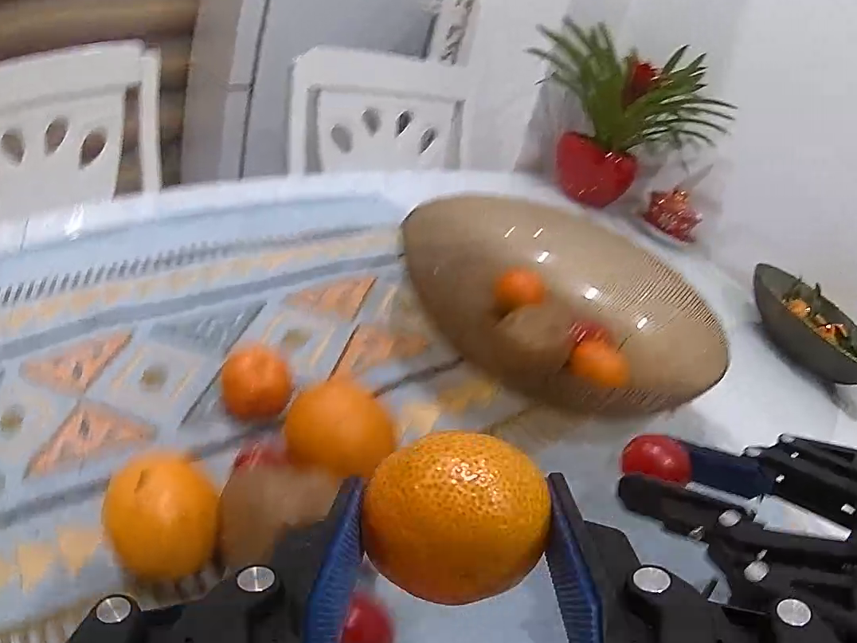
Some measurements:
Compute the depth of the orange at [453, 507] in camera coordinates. 9.7 centimeters
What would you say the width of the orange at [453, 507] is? 4.1 centimeters
